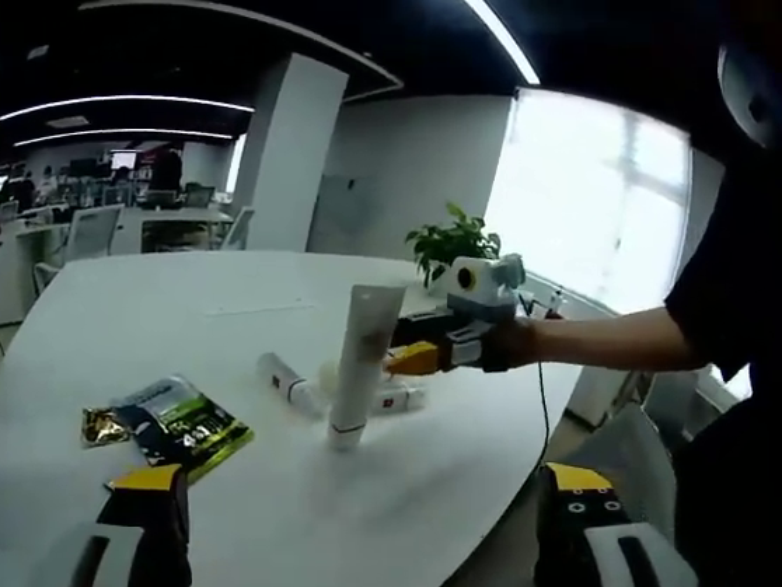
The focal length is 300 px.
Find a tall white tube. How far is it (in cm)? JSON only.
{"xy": [374, 311], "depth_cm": 25.4}
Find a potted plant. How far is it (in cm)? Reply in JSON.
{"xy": [439, 244], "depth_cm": 105.2}
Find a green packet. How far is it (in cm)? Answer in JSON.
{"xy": [178, 426], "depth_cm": 27.2}
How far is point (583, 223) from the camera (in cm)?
177.8
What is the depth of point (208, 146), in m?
4.42
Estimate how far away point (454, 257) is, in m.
1.02
